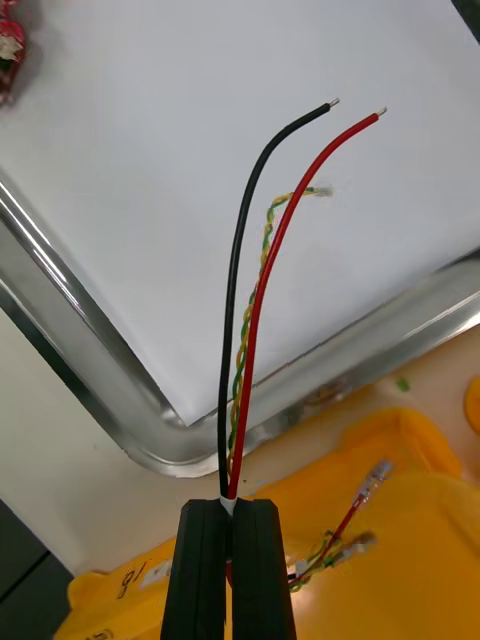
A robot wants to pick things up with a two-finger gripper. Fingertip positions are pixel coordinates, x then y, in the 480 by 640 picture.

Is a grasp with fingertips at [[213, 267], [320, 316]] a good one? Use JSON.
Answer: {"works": true}

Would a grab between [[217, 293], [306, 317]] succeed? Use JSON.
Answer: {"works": true}

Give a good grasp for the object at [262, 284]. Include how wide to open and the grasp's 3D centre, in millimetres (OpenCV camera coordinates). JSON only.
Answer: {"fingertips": [[260, 361], [285, 193]], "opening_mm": 83, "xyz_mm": [19, -18, 190]}

